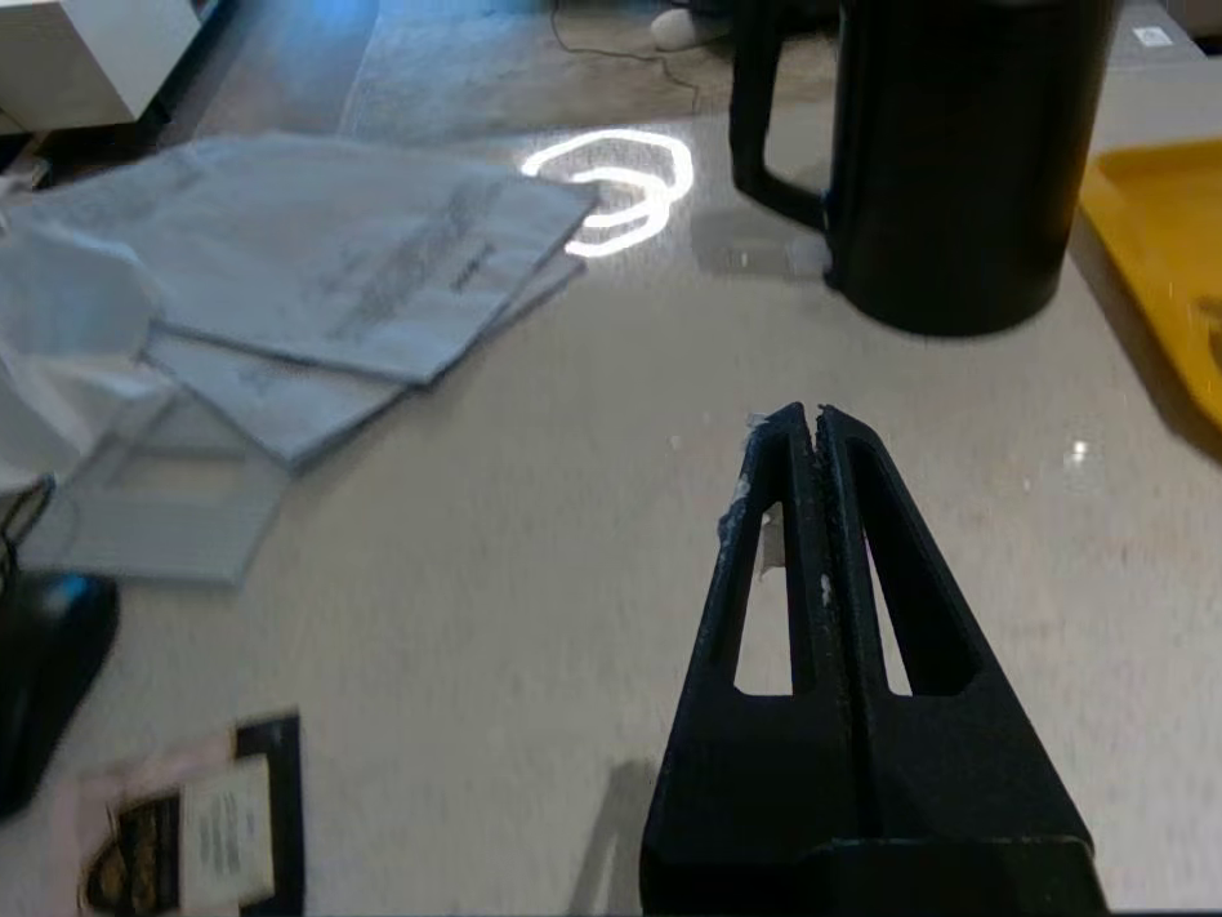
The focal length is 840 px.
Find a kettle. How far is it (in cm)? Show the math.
Location: (959, 155)
Edge pixels: (732, 168), (1083, 168)
Size in the image = 1083 − 732 = 351 px
Physical size ≈ 17.8 cm
Distance = focal length × physical size ÷ size in the image = 840 × 17.8 ÷ 351 = 42.6 cm
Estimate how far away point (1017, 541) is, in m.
0.38
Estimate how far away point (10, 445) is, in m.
0.45
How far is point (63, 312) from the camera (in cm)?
49.6
